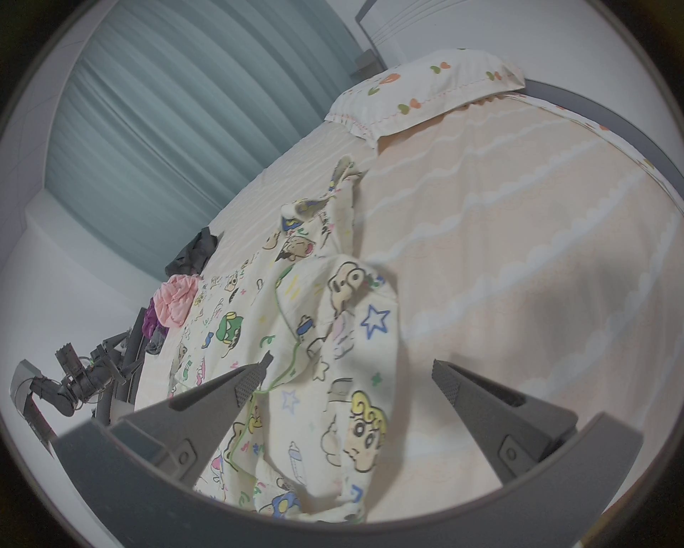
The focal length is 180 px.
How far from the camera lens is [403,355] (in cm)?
12.0

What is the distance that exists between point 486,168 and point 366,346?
0.744 ft

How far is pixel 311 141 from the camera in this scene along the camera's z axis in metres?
0.693

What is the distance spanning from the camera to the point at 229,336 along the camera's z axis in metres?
0.235

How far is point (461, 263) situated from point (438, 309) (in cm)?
4.3

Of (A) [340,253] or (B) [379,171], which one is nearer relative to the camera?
(A) [340,253]

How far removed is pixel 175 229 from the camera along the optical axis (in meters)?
1.476

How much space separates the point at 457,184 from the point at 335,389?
0.227 metres

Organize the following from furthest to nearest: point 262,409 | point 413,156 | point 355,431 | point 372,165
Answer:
point 372,165
point 413,156
point 262,409
point 355,431

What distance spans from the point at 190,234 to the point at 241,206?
4.523ft

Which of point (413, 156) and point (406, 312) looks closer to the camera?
point (406, 312)

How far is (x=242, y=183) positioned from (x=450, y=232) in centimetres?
166.4

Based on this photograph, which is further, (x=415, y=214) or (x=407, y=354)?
(x=415, y=214)

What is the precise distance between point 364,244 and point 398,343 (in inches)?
4.16

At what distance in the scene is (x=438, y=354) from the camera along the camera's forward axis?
107mm

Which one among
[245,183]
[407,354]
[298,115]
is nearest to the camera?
[407,354]

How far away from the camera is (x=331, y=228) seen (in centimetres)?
18.8

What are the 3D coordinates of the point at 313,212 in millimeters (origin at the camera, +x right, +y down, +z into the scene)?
(-39, -86, 247)

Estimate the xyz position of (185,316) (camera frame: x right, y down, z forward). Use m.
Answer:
(-0.469, 0.127, 0.444)

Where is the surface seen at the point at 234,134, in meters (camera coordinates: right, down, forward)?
(-0.786, -1.026, 1.031)

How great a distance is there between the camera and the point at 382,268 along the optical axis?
166 mm

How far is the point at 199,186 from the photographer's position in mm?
1246

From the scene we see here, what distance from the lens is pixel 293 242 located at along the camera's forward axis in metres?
0.234
